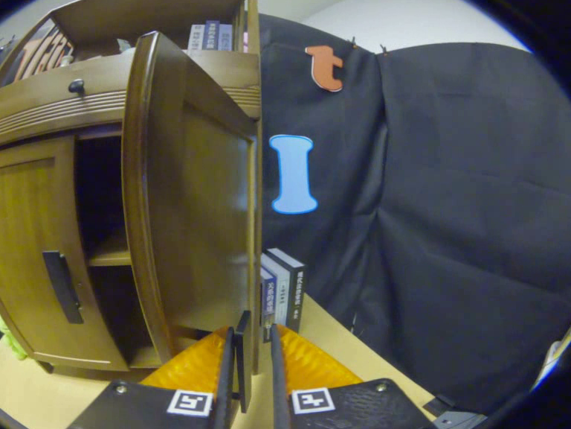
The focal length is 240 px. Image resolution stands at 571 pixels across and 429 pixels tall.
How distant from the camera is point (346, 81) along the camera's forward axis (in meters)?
0.93

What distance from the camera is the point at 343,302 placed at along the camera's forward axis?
3.402 ft

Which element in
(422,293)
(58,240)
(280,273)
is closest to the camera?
(58,240)

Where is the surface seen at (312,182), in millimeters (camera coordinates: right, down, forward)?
(105, -140, 902)

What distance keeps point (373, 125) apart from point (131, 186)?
106.5cm

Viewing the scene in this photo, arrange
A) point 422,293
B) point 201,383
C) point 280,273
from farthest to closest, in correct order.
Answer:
point 422,293 > point 280,273 > point 201,383

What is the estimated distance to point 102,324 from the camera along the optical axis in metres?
0.26

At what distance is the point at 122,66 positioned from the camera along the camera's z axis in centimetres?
21.0

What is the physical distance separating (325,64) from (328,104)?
25.9cm

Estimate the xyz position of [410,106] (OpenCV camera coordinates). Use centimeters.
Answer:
(56.7, -53.6, 85.5)

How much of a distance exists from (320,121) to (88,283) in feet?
3.09

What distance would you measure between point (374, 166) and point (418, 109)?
369 mm

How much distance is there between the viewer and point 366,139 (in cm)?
94.3

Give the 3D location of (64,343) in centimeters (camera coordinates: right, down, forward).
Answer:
(-36.6, 24.7, 21.3)

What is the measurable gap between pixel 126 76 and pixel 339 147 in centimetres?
83.5

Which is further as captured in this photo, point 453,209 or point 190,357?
point 453,209

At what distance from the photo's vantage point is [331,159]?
0.92 metres

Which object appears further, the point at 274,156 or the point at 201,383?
the point at 274,156

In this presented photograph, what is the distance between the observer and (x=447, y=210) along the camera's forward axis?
0.75 meters

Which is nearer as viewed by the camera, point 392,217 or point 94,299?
point 94,299

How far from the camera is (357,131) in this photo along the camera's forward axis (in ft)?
3.08

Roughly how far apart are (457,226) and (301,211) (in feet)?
1.98

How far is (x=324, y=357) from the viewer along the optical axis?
0.10 meters
